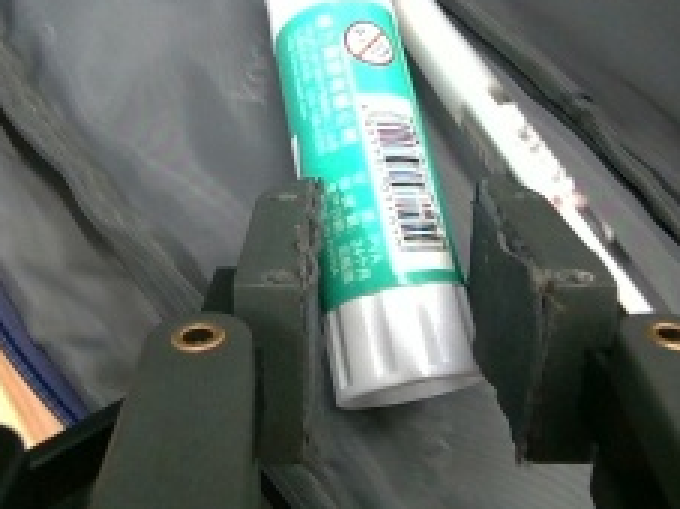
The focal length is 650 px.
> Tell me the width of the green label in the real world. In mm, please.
20
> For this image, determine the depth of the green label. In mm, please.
101
